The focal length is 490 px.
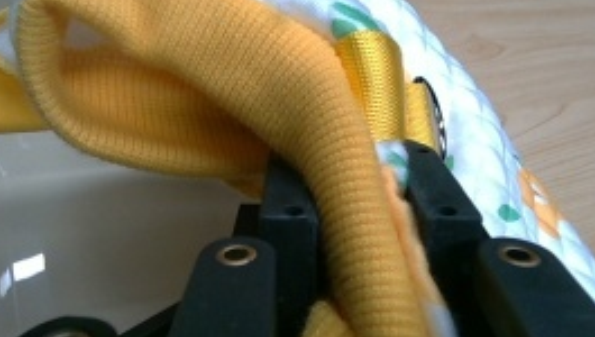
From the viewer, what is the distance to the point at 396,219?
0.265 feet

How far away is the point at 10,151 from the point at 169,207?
74 mm

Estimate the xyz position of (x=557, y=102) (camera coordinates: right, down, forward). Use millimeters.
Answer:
(196, -50, 363)

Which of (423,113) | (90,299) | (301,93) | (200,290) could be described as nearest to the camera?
(200,290)

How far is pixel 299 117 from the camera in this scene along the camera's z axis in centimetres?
8.5

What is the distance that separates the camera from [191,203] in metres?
0.230

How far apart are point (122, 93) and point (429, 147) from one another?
0.065 meters

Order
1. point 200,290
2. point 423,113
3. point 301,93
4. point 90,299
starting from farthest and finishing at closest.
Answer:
point 90,299 → point 423,113 → point 301,93 → point 200,290

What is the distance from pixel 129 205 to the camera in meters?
0.221

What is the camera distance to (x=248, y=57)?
3.31 inches

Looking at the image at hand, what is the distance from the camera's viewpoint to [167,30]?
84mm

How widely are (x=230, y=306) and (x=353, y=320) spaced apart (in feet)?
0.070

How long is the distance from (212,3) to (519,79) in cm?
33.8

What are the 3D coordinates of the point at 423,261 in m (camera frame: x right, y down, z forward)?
(0.020, 0.015, 0.077)

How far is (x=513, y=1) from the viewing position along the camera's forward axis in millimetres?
423

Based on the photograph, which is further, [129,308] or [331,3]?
[129,308]

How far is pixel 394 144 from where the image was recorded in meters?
0.093

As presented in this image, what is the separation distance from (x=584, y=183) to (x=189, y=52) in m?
0.322

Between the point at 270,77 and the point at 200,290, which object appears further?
the point at 270,77

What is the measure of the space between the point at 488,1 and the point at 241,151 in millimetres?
382

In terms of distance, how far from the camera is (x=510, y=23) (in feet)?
1.319

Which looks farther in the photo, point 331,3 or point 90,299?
point 90,299

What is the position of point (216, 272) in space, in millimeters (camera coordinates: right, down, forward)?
(-11, 14, 67)
